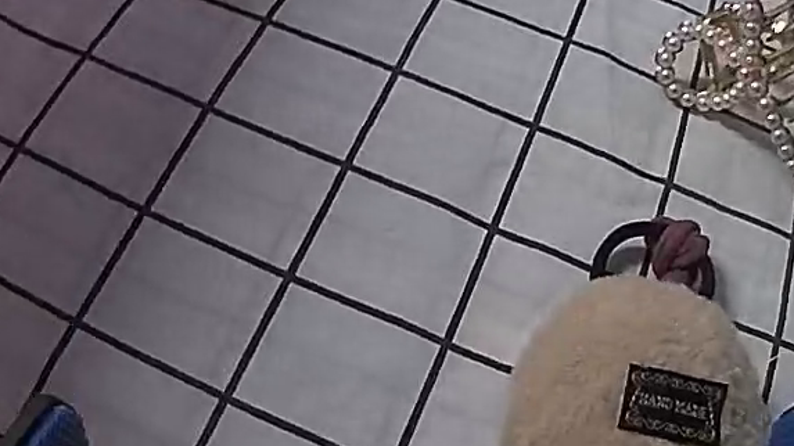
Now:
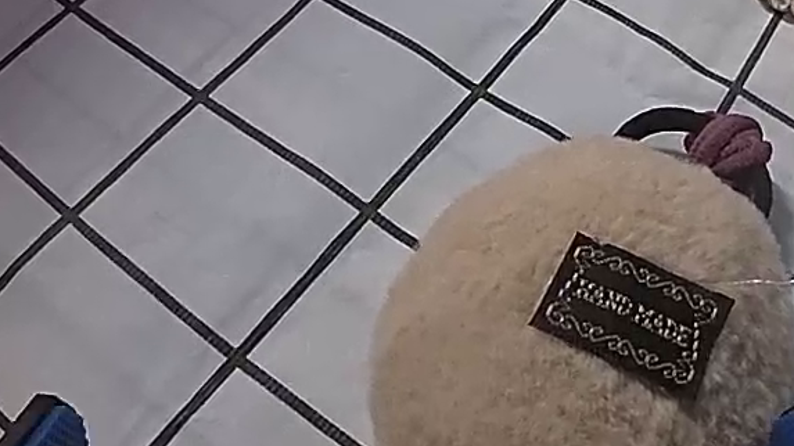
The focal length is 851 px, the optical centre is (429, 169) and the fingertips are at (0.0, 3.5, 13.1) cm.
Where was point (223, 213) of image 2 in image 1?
[338, 367]
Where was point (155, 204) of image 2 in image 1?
[287, 371]
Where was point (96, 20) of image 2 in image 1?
[170, 219]
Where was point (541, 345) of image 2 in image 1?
[628, 438]
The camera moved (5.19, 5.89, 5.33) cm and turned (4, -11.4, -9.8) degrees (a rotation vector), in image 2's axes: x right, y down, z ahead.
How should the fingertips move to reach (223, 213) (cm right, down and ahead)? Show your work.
Same point in image 1: (338, 367)
Lens distortion: small
Without the rotation = (338, 367) rotated by (-4, 11.4, 9.8) degrees = (469, 425)
Shift in x = 469 − 223 = 246 px
Pixels from centre = 469 − 429 = 40 px
Depth = (focal length × move right − pixels from centre × move ahead) ÷ shift = (851 × 5.19 − 40 × 5.33) ÷ 246 = (4416.69 − 213.2) ÷ 246 = 4203.49 ÷ 246 = 17.1 cm
Right of the camera = (x − centre x) × depth ÷ focal length = (223 − 429) × 17.1 ÷ 851 = -4.1 cm
Down from the camera = (y − centre y) × depth ÷ focal length = (213 − 169) × 17.1 ÷ 851 = 0.9 cm
Offset = (right, down, depth) − fingertips = (-4.1, 0.9, 17.1) − (0.0, 3.5, 13.1) = (-4.1, -2.6, 4.0) cm
Between the fingers? no
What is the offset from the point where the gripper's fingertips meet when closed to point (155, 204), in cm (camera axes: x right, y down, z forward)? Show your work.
Same point in image 1: (287, 371)
Lens distortion: small
Without the rotation = (287, 371) rotated by (-4, 11.4, 9.8) degrees = (419, 418)
Shift in x = 419 − 155 = 264 px
Pixels from centre = 419 − 429 = -10 px
Depth = (focal length × move right − pixels from centre × move ahead) ÷ shift = (851 × 5.19 − (-10) × 5.33) ÷ 264 = (4416.69 − (-53.3)) ÷ 264 = 4469.99 ÷ 264 = 16.9 cm
Right of the camera ≈ -5.6 cm
Down from the camera ≈ 0.7 cm
Offset = (right, down, depth) − fingertips = (-5.6, 0.7, 16.9) − (0.0, 3.5, 13.1) = (-5.6, -2.8, 3.8) cm
Between the fingers? no
